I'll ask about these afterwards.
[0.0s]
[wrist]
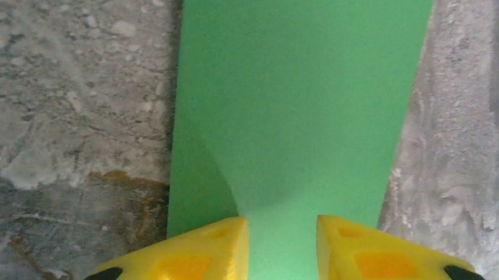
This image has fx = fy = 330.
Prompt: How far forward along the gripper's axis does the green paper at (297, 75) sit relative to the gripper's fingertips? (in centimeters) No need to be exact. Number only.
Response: 2

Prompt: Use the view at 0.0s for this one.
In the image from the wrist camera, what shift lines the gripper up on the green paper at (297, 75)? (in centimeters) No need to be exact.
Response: 0 to the right and 4 up

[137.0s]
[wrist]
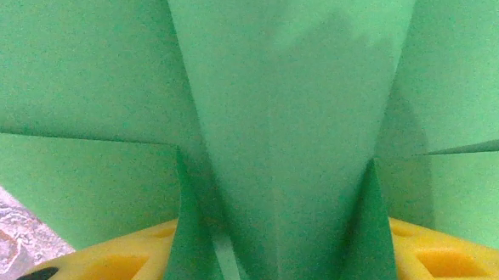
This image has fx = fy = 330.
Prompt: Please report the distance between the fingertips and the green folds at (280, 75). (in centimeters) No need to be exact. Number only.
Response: 5

